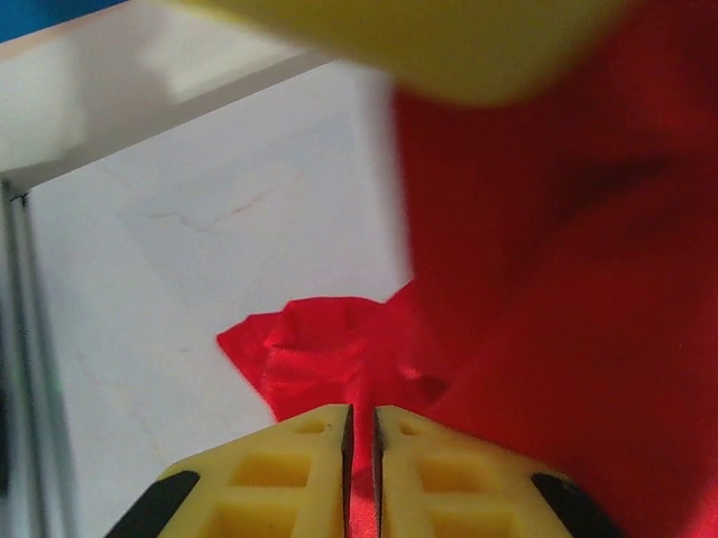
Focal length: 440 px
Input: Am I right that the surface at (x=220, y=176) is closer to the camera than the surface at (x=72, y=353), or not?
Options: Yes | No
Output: No
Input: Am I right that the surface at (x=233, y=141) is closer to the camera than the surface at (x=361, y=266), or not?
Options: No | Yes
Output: No
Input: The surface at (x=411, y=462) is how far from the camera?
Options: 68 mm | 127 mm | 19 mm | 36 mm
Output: 68 mm
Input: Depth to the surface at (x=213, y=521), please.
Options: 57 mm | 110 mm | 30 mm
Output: 57 mm
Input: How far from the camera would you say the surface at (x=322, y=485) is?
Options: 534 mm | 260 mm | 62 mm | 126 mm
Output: 62 mm
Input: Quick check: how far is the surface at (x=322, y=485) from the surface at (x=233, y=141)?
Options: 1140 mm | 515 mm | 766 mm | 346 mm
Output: 515 mm
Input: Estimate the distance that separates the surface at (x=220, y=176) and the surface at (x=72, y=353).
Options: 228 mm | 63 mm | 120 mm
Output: 228 mm
